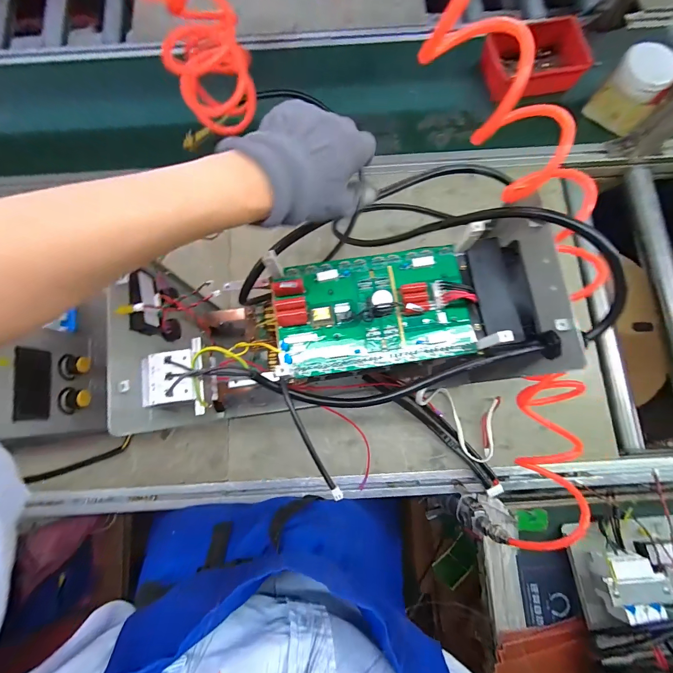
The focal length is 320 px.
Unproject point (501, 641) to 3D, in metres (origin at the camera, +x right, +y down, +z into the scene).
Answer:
(0.256, 0.471, 0.502)

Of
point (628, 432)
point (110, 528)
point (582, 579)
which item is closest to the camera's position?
point (582, 579)

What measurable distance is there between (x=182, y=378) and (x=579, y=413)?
687mm

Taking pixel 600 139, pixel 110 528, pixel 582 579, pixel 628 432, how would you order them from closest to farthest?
pixel 582 579
pixel 628 432
pixel 600 139
pixel 110 528

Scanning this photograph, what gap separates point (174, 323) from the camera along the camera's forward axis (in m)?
0.42

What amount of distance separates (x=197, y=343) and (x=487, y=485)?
0.53 m

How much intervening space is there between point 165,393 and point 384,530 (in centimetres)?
42.4

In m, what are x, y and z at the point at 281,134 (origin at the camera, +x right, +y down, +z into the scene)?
(-0.038, -0.140, 0.224)

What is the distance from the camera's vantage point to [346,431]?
1.956 ft

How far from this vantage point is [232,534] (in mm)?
429

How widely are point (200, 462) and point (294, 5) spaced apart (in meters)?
1.01

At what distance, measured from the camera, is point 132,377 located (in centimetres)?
34.0

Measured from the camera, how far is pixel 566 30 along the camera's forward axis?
0.71 m

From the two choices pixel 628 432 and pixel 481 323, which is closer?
pixel 481 323

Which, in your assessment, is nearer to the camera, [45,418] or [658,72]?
[45,418]

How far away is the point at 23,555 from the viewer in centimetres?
66.1

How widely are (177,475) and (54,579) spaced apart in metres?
0.48

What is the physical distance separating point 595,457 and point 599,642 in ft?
0.88

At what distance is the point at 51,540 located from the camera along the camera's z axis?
70.5 centimetres

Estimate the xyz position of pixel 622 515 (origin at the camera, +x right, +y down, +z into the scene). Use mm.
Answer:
(454, 284, 515)

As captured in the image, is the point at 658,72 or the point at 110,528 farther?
the point at 110,528

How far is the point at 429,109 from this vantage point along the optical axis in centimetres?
71.3

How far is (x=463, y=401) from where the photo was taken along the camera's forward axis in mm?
602
